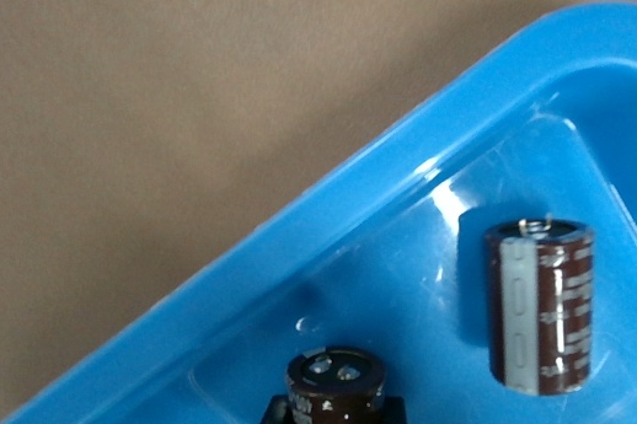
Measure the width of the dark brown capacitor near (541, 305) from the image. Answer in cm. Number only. 2.6
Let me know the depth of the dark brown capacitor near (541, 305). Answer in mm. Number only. 123
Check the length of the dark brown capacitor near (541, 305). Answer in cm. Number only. 4.9
